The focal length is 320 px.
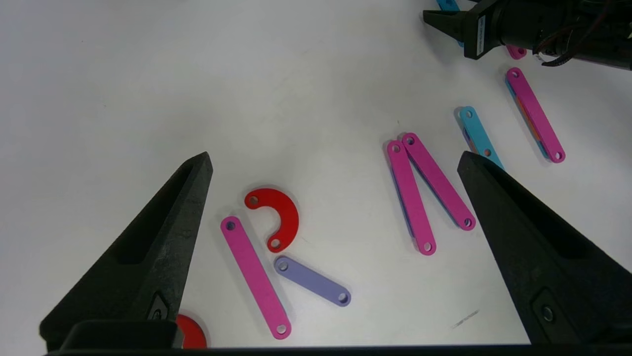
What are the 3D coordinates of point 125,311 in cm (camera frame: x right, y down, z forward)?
(-3.9, 2.8, 6.6)

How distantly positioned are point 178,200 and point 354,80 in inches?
12.12

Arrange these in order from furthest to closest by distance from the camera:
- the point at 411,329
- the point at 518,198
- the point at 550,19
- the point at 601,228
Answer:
the point at 601,228 → the point at 411,329 → the point at 550,19 → the point at 518,198

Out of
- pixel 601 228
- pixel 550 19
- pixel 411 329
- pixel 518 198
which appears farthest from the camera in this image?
pixel 601 228

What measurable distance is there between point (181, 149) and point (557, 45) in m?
0.373

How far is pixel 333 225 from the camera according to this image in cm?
34.3

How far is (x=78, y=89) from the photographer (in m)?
0.325

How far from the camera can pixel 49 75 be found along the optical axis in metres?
0.323

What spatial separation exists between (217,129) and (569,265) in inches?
12.47

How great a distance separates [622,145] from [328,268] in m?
0.416

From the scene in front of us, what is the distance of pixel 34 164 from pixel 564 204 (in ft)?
1.934

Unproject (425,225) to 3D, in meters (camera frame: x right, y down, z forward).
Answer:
(0.123, 0.054, 0.347)

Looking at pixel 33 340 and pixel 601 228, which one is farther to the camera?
pixel 601 228

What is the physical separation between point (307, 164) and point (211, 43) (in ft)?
0.562

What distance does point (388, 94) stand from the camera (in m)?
0.372

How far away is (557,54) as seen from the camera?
293 millimetres

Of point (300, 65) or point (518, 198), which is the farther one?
point (300, 65)

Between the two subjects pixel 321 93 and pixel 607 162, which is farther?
pixel 607 162

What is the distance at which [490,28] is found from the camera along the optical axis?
32.6cm

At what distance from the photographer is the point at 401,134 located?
368 mm

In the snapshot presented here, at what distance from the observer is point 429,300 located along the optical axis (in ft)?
1.140

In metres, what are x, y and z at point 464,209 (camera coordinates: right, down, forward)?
(0.171, 0.038, 0.356)

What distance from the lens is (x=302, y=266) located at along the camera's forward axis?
32.8 cm
